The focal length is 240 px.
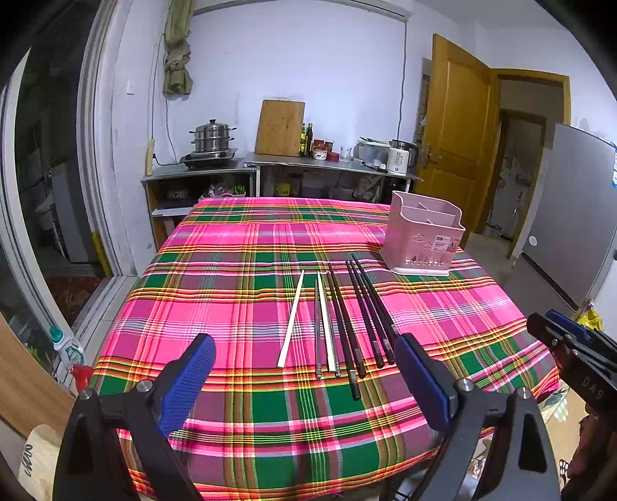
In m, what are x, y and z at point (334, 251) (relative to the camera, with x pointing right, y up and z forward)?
(0.060, 0.038, 0.492)

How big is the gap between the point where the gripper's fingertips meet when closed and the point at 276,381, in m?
0.145

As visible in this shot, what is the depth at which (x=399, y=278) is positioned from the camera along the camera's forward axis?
424 mm

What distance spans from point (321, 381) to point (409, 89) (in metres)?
2.208

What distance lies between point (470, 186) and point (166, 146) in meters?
2.520

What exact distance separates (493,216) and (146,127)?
4343mm

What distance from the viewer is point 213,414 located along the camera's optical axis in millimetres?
196

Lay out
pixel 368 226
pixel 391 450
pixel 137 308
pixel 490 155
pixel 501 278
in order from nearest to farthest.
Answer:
pixel 391 450
pixel 137 308
pixel 368 226
pixel 490 155
pixel 501 278

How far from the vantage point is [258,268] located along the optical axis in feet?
1.369

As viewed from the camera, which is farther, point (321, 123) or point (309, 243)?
point (321, 123)

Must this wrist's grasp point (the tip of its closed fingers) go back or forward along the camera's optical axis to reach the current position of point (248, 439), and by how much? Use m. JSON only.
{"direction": "forward", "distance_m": 0.048}

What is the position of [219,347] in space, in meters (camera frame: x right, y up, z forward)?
(-0.108, -0.096, 0.269)

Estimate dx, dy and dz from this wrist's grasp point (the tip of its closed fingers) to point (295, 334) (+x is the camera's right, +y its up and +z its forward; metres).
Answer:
(-0.014, -0.050, 0.170)

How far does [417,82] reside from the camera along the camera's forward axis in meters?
1.382

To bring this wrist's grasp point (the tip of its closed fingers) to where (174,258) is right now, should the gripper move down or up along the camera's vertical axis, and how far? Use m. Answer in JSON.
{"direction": "up", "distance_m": 0.056}

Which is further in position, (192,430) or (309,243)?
(309,243)

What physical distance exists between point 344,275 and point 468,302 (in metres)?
0.255

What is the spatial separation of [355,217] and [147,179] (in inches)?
50.40

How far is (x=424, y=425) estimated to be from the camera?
0.635ft

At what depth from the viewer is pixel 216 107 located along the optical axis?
4.558 ft

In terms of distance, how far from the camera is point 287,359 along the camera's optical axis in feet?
0.873

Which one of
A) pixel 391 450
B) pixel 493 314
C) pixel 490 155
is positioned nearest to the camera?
pixel 391 450

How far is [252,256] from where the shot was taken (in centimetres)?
44.4

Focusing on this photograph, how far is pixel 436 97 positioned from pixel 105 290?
8.427 feet

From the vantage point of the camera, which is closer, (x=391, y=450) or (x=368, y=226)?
(x=391, y=450)

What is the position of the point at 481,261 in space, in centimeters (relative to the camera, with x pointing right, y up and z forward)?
(198.4, 9.5, 213.5)

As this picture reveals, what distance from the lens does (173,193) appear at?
1378 millimetres
